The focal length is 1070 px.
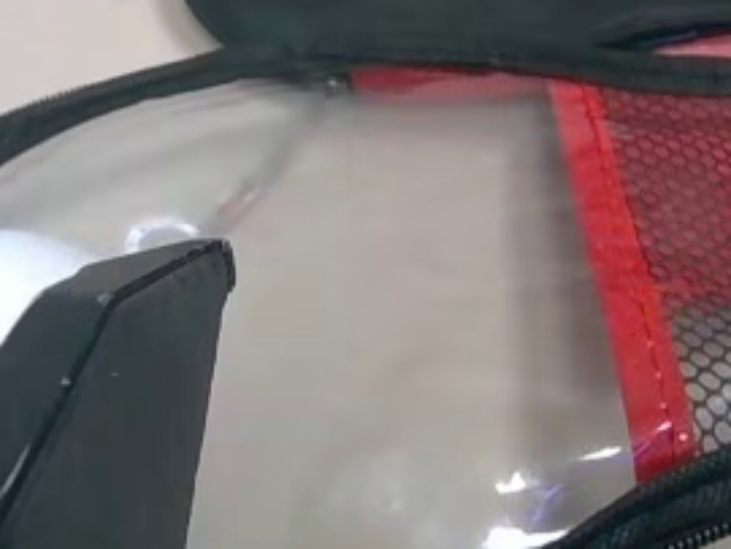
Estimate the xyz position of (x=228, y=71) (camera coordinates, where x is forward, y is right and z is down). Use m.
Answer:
(0.293, -0.036, -0.055)

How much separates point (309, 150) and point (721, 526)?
15.4 centimetres

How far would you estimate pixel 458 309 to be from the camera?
0.24 metres

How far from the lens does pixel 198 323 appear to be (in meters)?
0.10

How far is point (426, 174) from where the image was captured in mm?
269

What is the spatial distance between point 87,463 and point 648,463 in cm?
12.2

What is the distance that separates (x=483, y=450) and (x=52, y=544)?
0.507 ft

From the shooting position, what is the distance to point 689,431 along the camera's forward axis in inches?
7.02

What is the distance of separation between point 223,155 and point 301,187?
0.03 metres

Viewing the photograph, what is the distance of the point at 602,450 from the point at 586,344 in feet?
0.09

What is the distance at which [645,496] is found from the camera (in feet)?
0.56

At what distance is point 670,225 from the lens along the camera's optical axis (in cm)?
22.1

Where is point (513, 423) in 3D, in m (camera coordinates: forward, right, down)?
(0.220, 0.030, 0.030)

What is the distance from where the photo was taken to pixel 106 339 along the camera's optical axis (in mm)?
77

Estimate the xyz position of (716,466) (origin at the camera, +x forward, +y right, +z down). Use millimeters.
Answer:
(171, 57, 31)

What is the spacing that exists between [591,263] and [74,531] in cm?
15.5

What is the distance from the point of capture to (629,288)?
0.21 metres

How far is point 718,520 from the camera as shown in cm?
16.6
